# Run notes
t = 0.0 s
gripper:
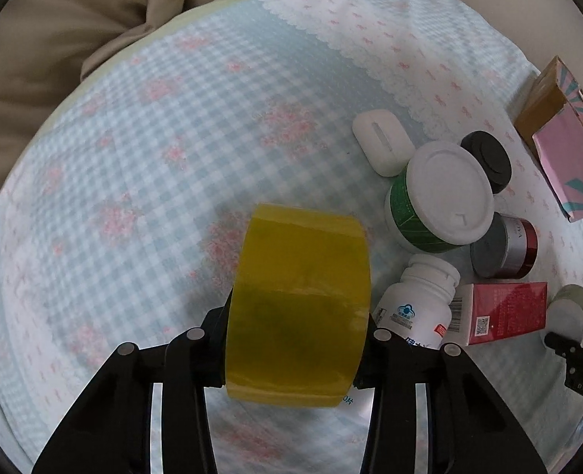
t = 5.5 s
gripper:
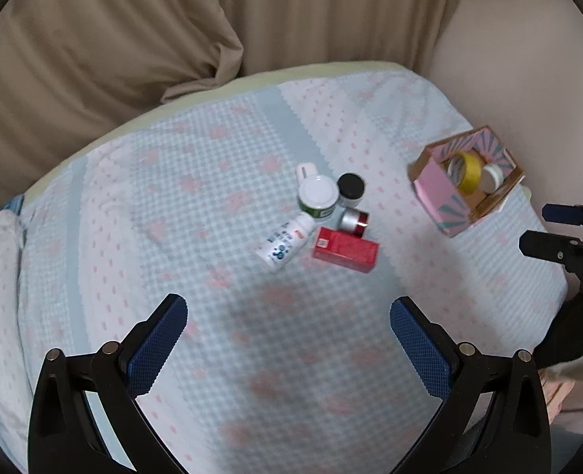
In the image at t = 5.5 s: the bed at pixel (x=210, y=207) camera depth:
17.4 inches.
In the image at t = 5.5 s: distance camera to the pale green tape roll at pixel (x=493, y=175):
16.5 inches.
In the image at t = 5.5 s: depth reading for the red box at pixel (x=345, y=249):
15.0 inches.
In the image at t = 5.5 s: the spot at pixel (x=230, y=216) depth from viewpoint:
17.2 inches.
